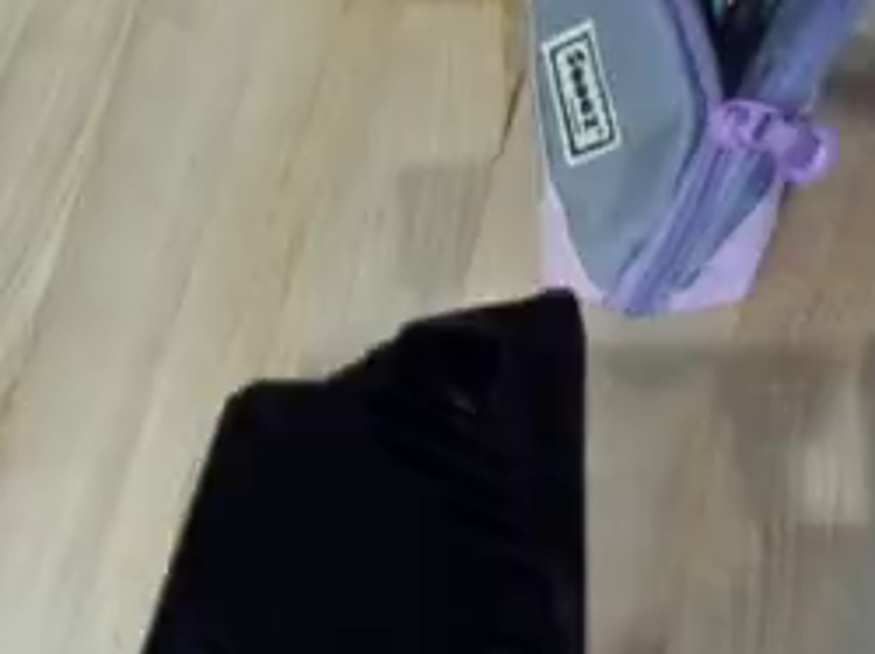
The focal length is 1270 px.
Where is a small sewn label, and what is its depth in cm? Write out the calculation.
Pixel: (568, 50)
Edges: (565, 34), (596, 156)
Size in the image = sqrt((596 - 565)**2 + (156 - 34)**2) = 126 px
Real size ~ 3.9 cm
Distance from the camera = focal length * real size / size in the image = 1270 * 3.9 / 126 = 39.3 cm
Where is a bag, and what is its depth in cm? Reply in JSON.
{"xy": [684, 138], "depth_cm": 34.8}
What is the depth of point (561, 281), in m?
0.43
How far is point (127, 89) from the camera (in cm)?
44.4
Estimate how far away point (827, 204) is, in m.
0.43
